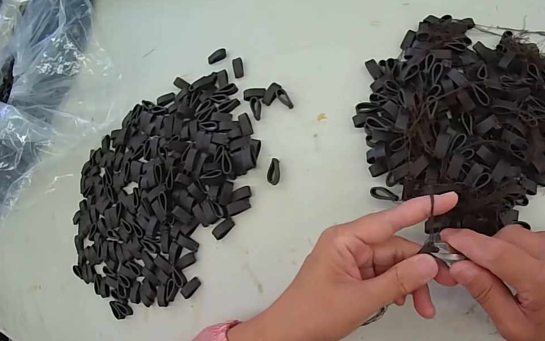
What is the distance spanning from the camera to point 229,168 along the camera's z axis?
1.044 ft

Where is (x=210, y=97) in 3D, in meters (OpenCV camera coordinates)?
(-0.069, -0.077, 0.363)

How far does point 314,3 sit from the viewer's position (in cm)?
36.8

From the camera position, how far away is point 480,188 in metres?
0.229

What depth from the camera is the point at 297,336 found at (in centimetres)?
20.0

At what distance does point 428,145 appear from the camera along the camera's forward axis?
0.258 m

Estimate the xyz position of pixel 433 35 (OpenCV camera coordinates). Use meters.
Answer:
(0.147, -0.134, 0.291)

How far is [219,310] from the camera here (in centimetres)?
30.6

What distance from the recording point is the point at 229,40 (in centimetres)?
38.7

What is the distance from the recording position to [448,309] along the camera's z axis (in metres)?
0.240

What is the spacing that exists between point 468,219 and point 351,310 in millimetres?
121

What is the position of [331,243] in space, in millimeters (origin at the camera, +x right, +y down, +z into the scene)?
(37, 46, 215)

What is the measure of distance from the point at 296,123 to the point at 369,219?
146 mm

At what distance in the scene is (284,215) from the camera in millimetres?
307
